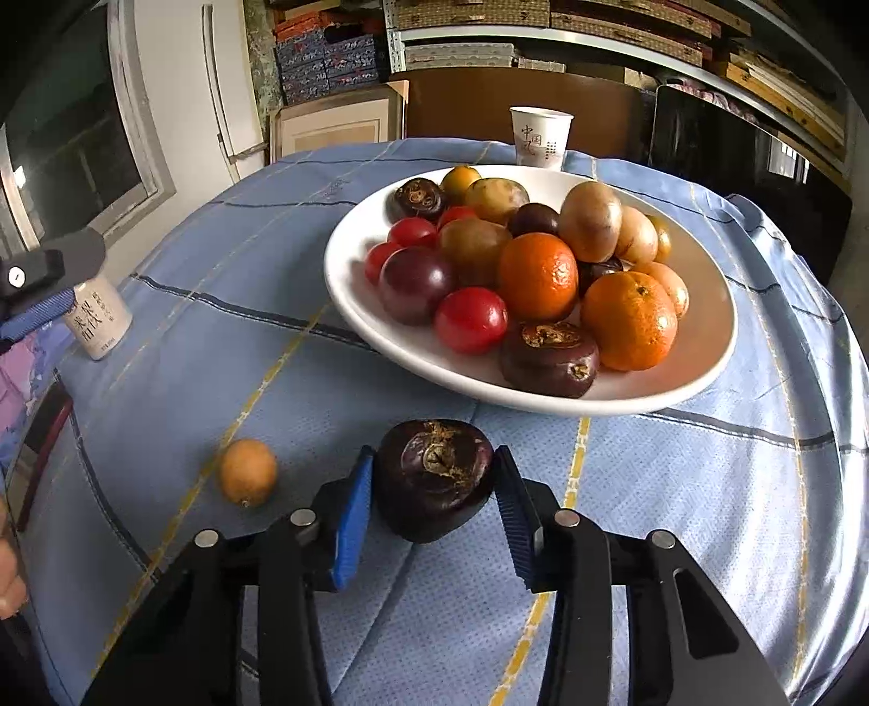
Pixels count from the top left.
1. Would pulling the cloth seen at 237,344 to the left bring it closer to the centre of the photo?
no
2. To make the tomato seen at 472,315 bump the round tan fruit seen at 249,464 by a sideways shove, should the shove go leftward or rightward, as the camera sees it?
leftward
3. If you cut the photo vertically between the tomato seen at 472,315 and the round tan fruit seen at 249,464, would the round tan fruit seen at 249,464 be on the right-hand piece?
no
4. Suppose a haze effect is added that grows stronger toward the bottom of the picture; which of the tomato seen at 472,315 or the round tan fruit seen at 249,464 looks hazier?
the round tan fruit
